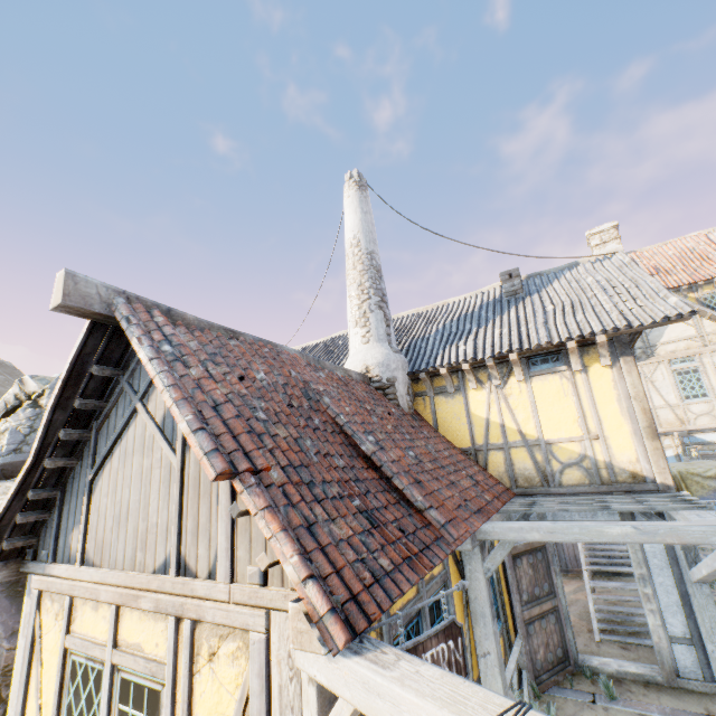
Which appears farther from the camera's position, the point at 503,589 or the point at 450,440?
the point at 450,440

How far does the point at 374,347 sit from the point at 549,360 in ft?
12.6

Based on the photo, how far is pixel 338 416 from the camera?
4848 millimetres

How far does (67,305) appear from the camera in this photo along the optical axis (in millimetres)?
3322

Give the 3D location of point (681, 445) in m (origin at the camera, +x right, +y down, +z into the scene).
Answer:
(12.59, 3.41, 13.91)

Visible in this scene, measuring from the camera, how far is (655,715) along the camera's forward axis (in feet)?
17.1

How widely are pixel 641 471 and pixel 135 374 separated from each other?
8.25 metres

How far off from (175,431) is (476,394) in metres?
6.61

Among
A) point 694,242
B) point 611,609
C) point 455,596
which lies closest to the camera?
point 455,596

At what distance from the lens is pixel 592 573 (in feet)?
35.9

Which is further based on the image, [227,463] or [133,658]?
[133,658]

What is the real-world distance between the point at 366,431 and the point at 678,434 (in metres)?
14.7

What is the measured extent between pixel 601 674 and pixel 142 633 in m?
6.95

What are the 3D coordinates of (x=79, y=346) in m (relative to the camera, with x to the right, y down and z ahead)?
(-2.88, -0.12, 3.71)

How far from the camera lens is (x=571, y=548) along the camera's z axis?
37.4 feet

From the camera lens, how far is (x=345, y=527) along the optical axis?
2871 millimetres

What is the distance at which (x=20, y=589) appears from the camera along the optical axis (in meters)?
6.97

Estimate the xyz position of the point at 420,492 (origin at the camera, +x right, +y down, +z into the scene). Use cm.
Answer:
(74, 161, 427)

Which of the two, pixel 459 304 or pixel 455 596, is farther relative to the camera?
pixel 459 304

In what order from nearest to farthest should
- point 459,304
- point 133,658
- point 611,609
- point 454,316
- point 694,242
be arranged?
point 133,658
point 611,609
point 454,316
point 459,304
point 694,242

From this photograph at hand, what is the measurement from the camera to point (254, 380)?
13.7 ft

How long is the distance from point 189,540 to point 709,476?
34.5 feet

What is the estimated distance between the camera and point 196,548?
2.95 meters
